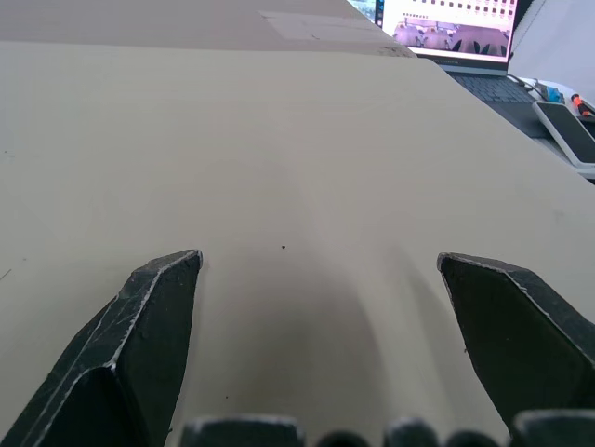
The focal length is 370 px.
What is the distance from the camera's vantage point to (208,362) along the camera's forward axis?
95 mm

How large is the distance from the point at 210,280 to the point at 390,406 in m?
0.063

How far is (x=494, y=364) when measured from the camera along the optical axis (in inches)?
3.07

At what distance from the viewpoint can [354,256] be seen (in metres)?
0.132

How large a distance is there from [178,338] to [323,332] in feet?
0.145

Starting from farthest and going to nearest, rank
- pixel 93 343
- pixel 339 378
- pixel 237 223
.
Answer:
pixel 237 223
pixel 339 378
pixel 93 343

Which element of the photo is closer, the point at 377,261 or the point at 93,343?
the point at 93,343

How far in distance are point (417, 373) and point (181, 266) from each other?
0.071 meters

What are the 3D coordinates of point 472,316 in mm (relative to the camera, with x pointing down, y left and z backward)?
(22, -42, -87)

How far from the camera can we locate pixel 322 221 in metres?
0.143

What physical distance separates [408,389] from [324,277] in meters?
0.042

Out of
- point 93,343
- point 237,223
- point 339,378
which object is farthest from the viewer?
point 237,223

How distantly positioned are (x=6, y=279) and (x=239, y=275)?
6.8cm

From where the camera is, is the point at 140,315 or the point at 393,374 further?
the point at 393,374

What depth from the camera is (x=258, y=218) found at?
0.454 feet

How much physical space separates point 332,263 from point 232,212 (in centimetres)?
4.2

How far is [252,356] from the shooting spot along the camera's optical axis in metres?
0.098

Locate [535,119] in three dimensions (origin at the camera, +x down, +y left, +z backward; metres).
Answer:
(-0.164, -0.372, -0.568)

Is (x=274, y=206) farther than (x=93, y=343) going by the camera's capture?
Yes

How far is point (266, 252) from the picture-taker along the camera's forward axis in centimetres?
12.7

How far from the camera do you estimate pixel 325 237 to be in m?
0.137

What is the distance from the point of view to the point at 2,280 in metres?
0.105

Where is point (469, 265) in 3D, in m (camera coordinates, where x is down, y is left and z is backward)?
(0.010, -0.042, -0.089)
